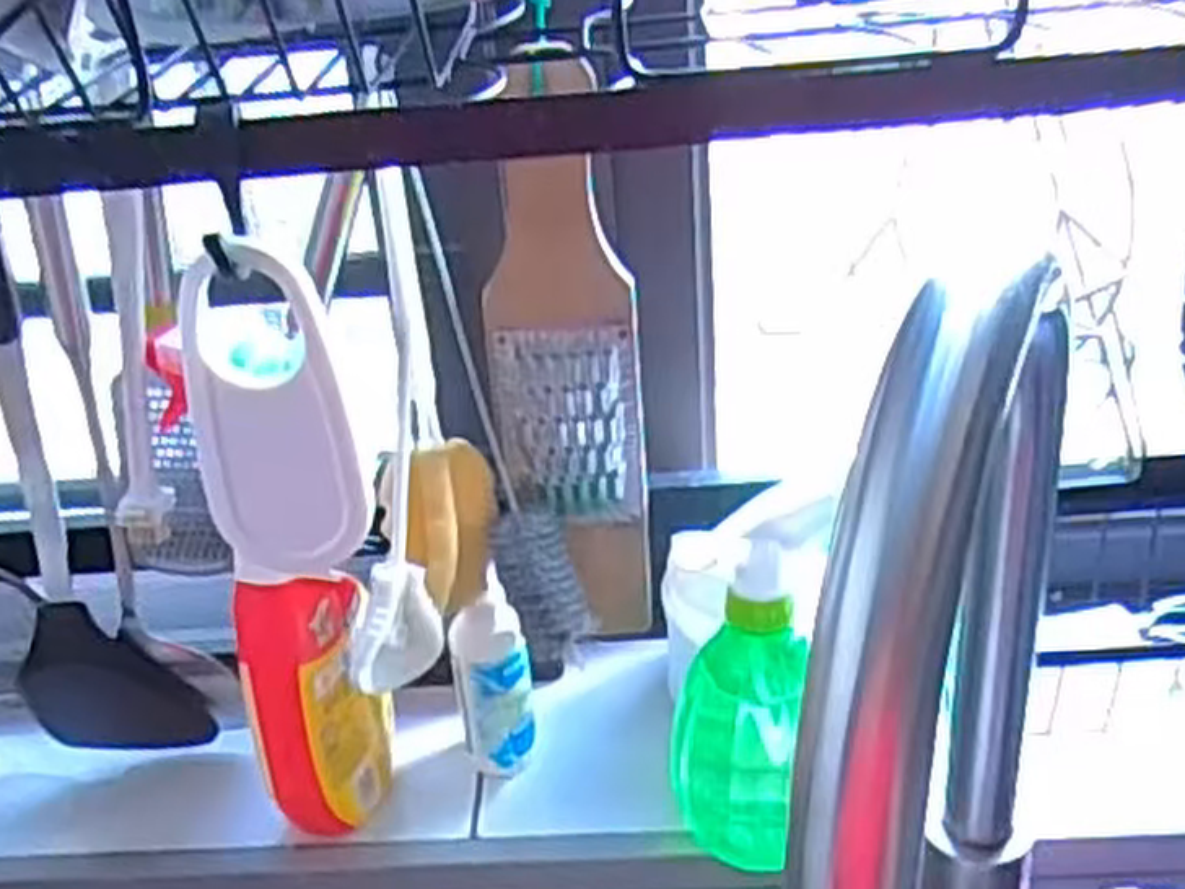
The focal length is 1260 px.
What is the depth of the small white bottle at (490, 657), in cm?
66.5
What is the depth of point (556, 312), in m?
0.578
